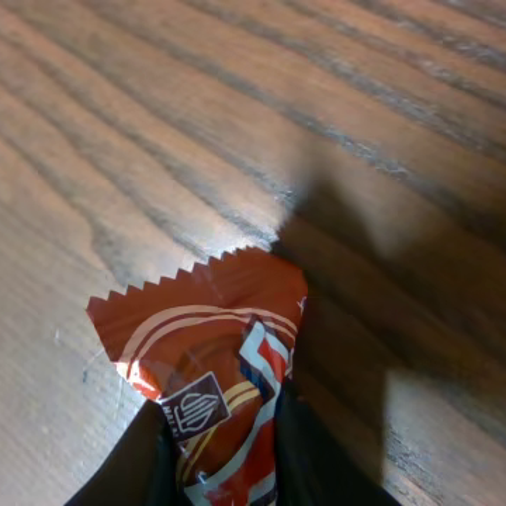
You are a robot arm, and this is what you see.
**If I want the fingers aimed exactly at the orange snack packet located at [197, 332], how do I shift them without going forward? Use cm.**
left by 0.3, then up by 2.4

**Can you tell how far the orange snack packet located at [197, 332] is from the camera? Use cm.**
8.2

